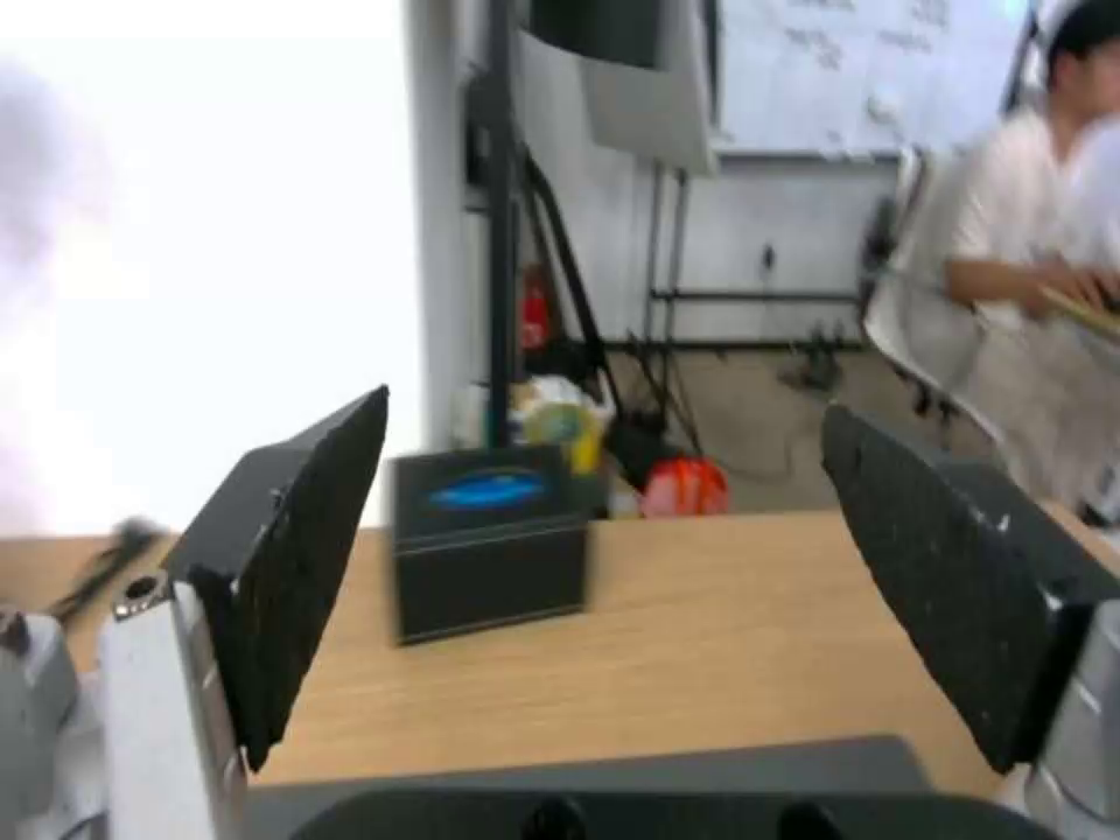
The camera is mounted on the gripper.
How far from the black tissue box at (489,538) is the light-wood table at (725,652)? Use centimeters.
About 25.9 cm

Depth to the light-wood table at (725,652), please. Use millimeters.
About 583 mm

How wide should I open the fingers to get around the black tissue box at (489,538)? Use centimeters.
About 19.3 cm

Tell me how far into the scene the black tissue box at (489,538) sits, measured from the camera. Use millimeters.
About 551 mm

